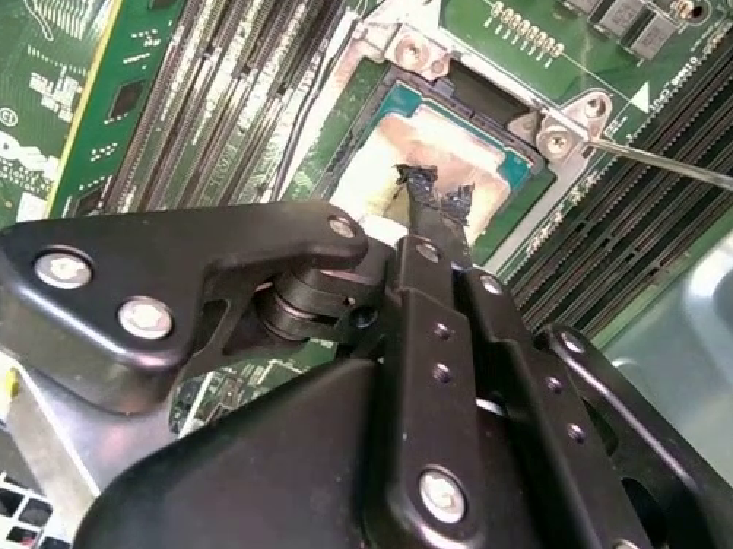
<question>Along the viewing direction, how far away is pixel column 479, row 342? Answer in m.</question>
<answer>Around 0.109m.</answer>
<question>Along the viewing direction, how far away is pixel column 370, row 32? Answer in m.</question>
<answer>Around 0.145m.</answer>
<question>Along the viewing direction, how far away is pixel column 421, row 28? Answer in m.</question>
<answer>Around 0.143m.</answer>
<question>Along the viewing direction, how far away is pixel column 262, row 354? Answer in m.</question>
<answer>Around 0.108m.</answer>
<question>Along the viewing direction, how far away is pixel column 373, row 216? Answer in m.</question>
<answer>Around 0.146m.</answer>
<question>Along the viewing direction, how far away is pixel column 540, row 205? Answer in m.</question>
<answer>Around 0.171m.</answer>
